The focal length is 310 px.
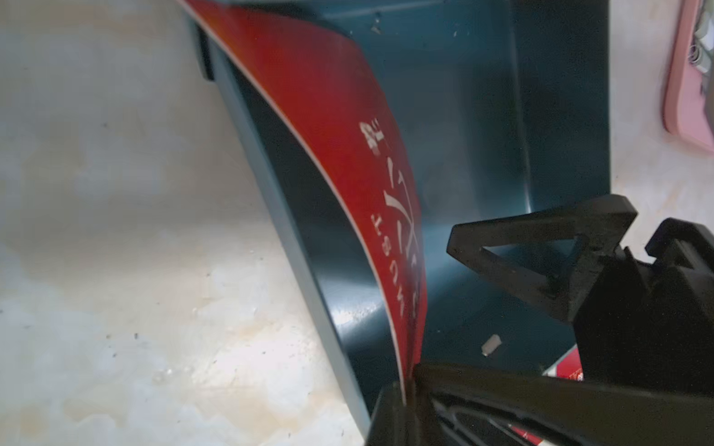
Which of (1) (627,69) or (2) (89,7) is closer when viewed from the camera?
(2) (89,7)

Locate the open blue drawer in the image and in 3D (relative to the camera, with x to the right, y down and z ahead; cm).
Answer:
(468, 98), at (7.2, -7.5, 18.8)

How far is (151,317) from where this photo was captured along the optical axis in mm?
142

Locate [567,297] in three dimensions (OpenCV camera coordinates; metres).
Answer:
(0.099, 0.033, 0.133)

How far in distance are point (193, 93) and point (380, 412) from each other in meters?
0.131

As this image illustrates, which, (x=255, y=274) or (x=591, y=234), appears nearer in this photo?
(x=591, y=234)

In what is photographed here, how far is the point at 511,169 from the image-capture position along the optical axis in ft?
0.697

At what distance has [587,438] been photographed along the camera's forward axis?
0.063m

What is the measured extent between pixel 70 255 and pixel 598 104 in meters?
0.259

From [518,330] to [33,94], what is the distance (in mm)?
252

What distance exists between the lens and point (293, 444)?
178mm

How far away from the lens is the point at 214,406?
6.24 inches

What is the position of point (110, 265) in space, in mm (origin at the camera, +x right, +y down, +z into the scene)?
(-96, 16, 134)

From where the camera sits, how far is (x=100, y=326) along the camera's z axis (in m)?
0.136

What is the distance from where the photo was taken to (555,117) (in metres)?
0.185

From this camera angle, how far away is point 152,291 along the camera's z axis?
0.141 meters

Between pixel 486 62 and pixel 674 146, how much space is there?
0.316 metres

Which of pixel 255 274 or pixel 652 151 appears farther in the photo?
pixel 652 151
